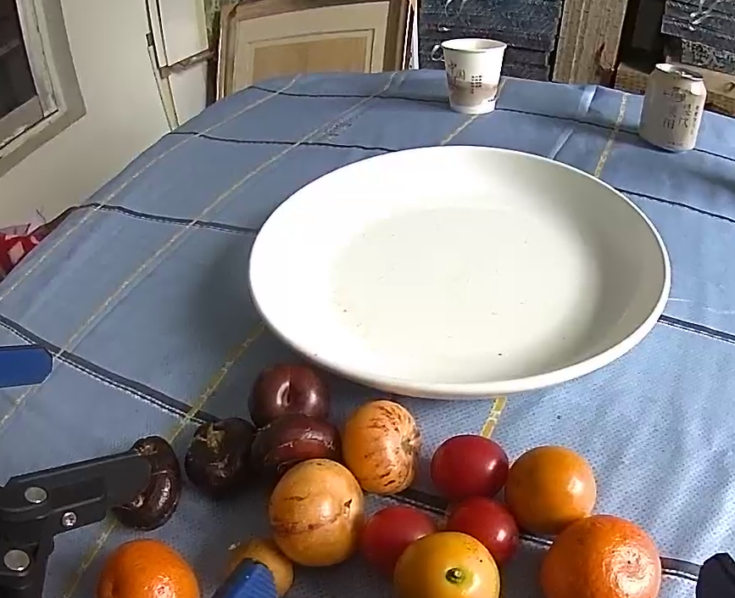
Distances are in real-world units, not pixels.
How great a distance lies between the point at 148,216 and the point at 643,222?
0.436m

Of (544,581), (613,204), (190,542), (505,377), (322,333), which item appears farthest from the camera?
(613,204)

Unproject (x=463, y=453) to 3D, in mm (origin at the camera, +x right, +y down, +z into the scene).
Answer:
(39, 64, 207)

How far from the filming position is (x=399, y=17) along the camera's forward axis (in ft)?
4.273

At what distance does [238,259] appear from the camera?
0.398 m

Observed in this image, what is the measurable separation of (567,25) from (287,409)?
4.528 feet

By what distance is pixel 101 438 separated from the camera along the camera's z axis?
282mm

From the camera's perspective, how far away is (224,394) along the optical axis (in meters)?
0.291

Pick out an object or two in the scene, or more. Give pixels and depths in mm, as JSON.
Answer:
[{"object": "white plate", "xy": [606, 345], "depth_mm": 240}, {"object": "fruits", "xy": [449, 583], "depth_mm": 144}]

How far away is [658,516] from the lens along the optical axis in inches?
7.54

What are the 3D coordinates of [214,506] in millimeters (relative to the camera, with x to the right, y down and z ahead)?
(-79, 96, 235)

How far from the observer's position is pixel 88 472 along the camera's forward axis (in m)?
0.143

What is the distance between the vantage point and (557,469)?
0.184 m

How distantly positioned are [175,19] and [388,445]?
1688 mm

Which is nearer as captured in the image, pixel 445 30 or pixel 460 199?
pixel 460 199

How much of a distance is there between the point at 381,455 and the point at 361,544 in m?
0.038

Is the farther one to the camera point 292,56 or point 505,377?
point 292,56

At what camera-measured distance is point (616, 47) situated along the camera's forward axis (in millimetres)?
1190
